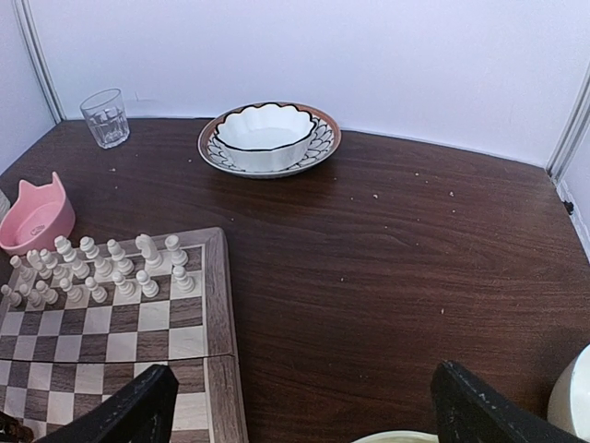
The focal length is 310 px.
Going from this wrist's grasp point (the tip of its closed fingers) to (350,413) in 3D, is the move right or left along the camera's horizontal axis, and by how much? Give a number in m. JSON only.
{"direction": "right", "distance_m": 0.039}

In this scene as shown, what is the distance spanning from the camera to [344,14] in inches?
16.04

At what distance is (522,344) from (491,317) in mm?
45

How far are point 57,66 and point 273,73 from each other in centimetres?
57.2

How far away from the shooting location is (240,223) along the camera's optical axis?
0.363m

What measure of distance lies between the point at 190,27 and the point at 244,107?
0.198 metres

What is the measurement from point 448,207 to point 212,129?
14.18 inches

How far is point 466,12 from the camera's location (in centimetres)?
35.5

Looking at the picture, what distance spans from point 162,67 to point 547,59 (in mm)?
696

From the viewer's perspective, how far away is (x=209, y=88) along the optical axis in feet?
1.770

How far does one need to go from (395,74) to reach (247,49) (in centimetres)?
25.1

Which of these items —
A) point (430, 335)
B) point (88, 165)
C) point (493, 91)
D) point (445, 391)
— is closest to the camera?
point (445, 391)

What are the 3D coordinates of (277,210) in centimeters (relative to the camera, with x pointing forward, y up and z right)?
(37.7, 0.9, -2.7)

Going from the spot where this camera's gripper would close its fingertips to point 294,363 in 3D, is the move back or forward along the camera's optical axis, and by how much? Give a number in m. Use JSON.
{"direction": "forward", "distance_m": 0.155}

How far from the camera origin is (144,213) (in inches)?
14.85

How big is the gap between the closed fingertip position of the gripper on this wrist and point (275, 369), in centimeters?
16.9

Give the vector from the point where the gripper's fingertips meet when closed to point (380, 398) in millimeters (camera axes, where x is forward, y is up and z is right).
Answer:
(130, -92, 64)

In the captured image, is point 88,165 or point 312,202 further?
point 88,165

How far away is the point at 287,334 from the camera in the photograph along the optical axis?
10.49 inches

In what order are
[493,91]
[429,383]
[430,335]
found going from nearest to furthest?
[429,383]
[430,335]
[493,91]

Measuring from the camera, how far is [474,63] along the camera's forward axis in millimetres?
404

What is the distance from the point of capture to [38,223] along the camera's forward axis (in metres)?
0.352

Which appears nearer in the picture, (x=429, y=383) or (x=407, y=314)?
(x=429, y=383)

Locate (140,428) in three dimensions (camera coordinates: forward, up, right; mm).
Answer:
(68, -60, -46)

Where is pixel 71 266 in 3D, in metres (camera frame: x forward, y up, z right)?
(0.282, -0.053, -0.254)

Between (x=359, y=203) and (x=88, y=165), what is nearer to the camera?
(x=359, y=203)

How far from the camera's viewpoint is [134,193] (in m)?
0.407
